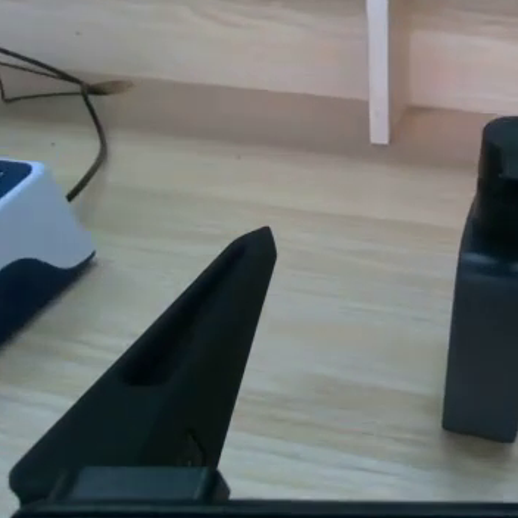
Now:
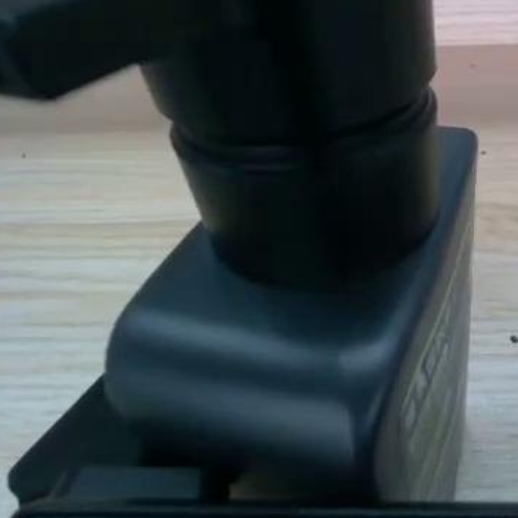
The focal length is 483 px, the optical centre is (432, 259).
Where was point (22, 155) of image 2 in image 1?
[238, 158]
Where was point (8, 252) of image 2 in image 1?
[242, 220]
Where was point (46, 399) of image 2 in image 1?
[283, 306]
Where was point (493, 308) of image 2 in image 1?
out of view
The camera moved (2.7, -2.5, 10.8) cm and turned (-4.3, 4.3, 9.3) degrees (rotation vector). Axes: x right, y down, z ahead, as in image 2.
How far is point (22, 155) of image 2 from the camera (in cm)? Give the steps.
Match in image 1: (238, 158)
Lens distortion: too large to triangulate
Depth by eye ≈ 26.6 cm
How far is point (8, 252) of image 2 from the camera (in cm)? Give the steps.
Match in image 1: (242, 220)
Lens distortion: too large to triangulate
Depth by eye ≈ 21.0 cm
